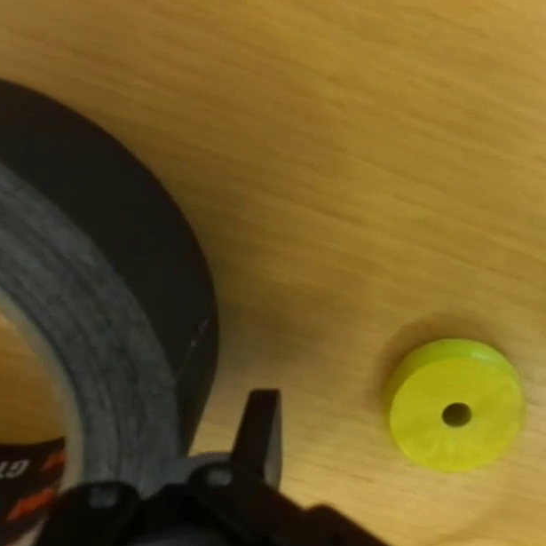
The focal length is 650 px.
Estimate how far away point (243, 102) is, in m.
0.146
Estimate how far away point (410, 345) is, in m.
0.172
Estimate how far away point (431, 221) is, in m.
0.158
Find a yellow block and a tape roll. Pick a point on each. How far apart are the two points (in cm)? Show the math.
Yellow block: pixel (430, 396), depth ≈ 16.6 cm
Tape roll: pixel (110, 352), depth ≈ 11.8 cm
Difference across the image ≈ 6.6 cm
Depth difference = 16.6 − 11.8 = 4.8 cm
Straight-line distance = √(difference across the image² + depth difference²) = √(6.6² + 4.8²) = 8.2 cm
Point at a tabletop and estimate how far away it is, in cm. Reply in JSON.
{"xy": [333, 140], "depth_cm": 15.0}
